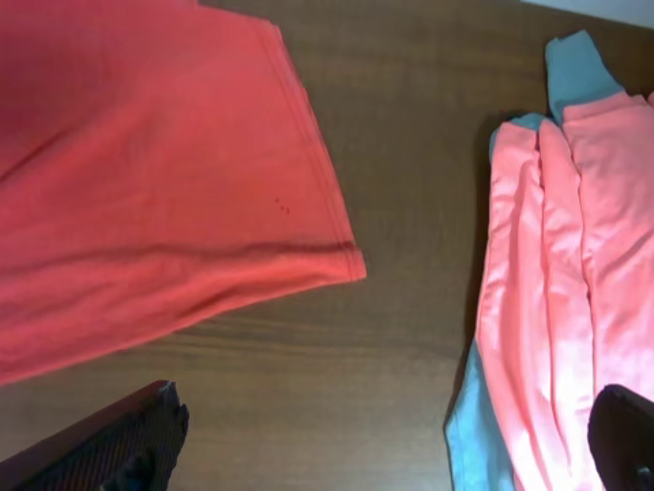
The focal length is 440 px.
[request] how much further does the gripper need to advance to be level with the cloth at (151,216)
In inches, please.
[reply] 11.5 in
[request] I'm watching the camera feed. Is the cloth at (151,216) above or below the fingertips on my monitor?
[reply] above
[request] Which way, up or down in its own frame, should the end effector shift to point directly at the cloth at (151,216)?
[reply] down
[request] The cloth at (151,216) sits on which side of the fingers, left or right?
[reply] left
